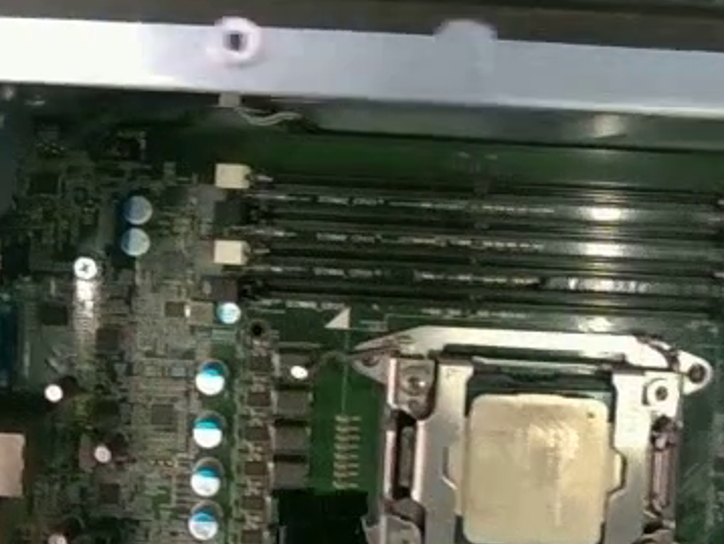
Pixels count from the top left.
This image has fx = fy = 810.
Tell me how far into the scene the point at (189, 542) sits, measured from the camera.
a. 11.0cm
b. 23.5cm
Answer: b. 23.5cm
Please verify whether the lens is less than 20cm from the thin metal lever at (534, 344).
a. No
b. Yes
Answer: a. No
How much distance separates the camera from the silvery cpu cover at (419, 433)?
a. 39.8cm
b. 13.6cm
c. 23.3cm
Answer: c. 23.3cm
What depth would a depth sensor at the camera report for the point at (253, 156)?
a. 22.5cm
b. 10.5cm
c. 47.9cm
Answer: a. 22.5cm
Can you tell me whether the point at (239, 189) or the point at (672, 43) is closer to the camera?
a. the point at (239, 189)
b. the point at (672, 43)
Answer: b. the point at (672, 43)
Tell me the distance from the viewpoint to the point at (682, 530).
a. 45.1cm
b. 25.1cm
c. 13.9cm
Answer: b. 25.1cm
